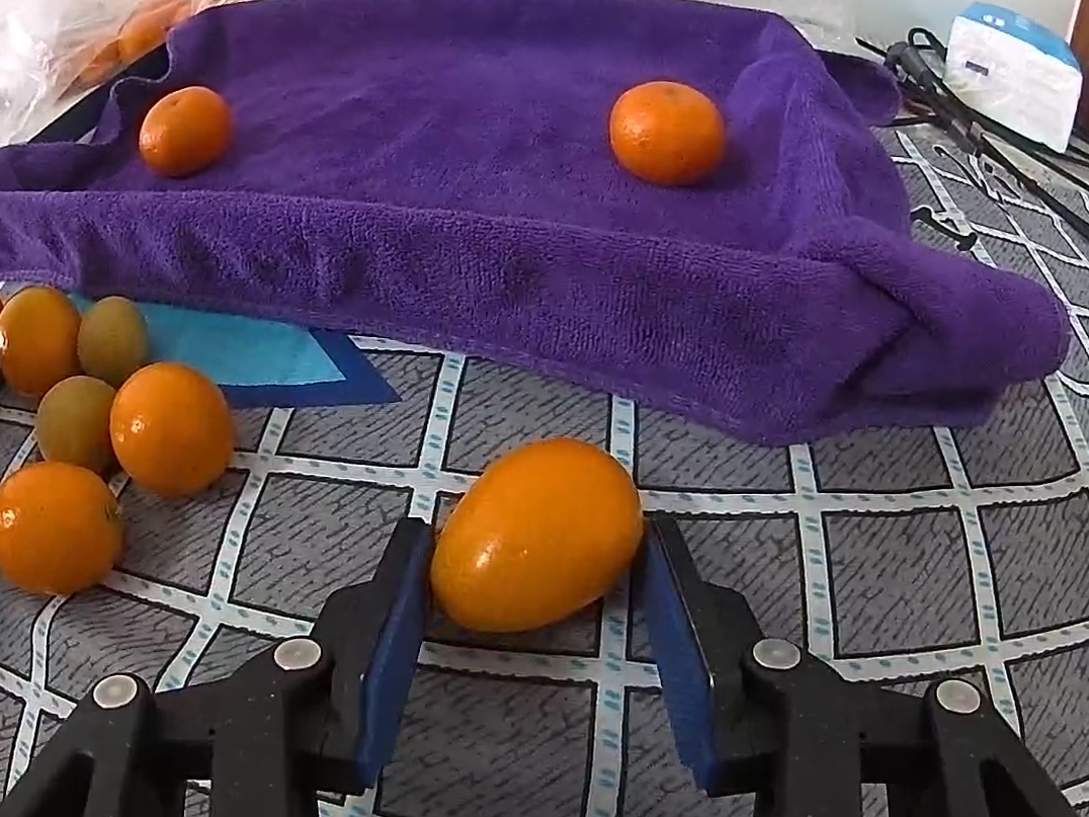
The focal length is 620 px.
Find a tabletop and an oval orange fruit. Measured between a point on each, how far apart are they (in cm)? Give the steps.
Tabletop: pixel (882, 600), depth ≈ 11.1 cm
Oval orange fruit: pixel (537, 550), depth ≈ 10.0 cm
Offset in the image plane ≈ 7.5 cm
Depth offset = 11.1 − 10.0 = 1.1 cm
Distance = √(offset in the image plane² + depth offset²) = √(7.5² + 1.1²) = 7.6 cm
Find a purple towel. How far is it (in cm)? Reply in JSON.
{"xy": [477, 256], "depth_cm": 13.9}
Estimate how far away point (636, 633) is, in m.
0.112
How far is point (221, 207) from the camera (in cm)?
14.9
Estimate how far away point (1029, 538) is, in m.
0.112
